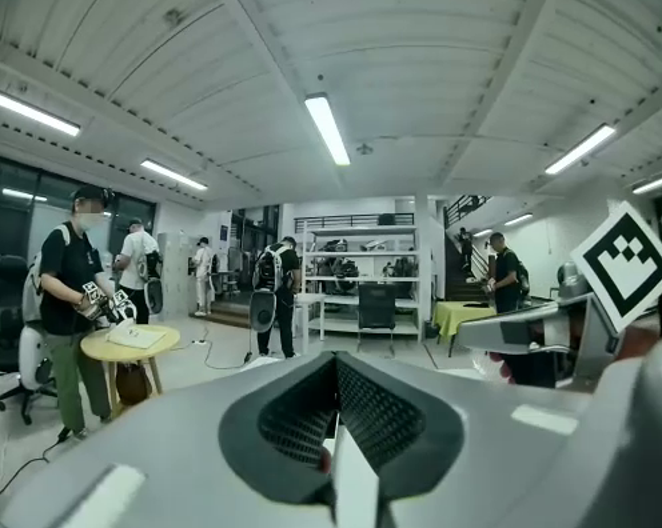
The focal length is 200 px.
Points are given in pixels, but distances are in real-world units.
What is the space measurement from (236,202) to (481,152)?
16.655 ft

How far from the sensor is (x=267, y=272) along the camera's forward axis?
2172 mm

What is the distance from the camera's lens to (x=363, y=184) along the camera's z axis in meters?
3.861

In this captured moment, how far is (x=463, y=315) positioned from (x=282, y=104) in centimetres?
328.1

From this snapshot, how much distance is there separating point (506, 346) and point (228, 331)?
3917 millimetres

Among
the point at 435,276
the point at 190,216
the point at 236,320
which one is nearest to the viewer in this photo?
the point at 236,320

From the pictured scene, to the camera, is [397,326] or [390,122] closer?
[390,122]

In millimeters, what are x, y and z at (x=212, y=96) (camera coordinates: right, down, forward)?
(-1246, -1732, 1549)

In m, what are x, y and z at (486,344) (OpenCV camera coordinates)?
(0.138, 0.073, 0.147)

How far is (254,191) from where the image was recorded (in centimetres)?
420.5

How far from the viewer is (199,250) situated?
3822 mm

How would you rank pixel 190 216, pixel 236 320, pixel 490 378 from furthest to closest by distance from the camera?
pixel 190 216, pixel 236 320, pixel 490 378

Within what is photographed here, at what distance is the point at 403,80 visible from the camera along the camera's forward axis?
1421mm

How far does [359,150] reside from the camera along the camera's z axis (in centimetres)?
211.9

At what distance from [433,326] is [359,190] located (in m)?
2.892

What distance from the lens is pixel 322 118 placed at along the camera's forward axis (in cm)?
160.6

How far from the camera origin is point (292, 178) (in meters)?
3.694

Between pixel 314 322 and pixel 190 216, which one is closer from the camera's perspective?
pixel 314 322

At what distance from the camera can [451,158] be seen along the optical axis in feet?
8.626

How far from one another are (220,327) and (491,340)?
4.195 metres

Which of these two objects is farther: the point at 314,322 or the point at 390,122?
the point at 314,322

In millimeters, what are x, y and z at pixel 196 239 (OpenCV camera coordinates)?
(-3189, -566, 4298)

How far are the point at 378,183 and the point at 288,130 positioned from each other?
6.991ft
